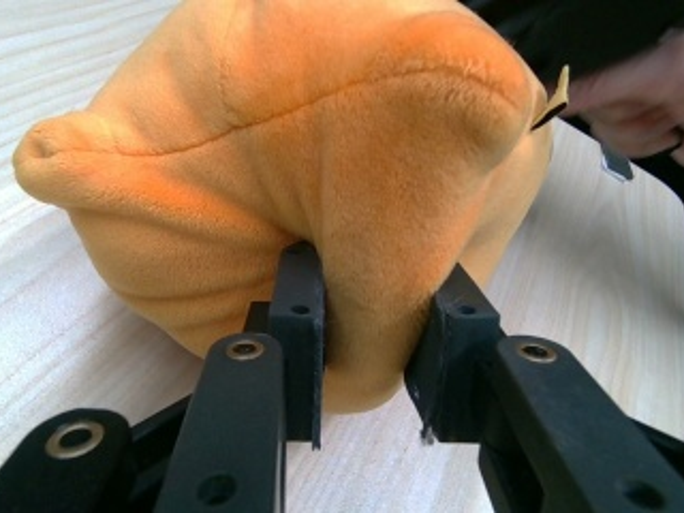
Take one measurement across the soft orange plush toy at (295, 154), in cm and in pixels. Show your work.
Physical size: about 7.3 cm
Endpoints: (152, 36), (444, 277)
Size in the image = sqrt((444 - 152)^2 + (277 - 36)^2) = 379 px
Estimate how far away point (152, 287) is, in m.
0.10
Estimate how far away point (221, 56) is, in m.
0.09
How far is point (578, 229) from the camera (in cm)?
28.2
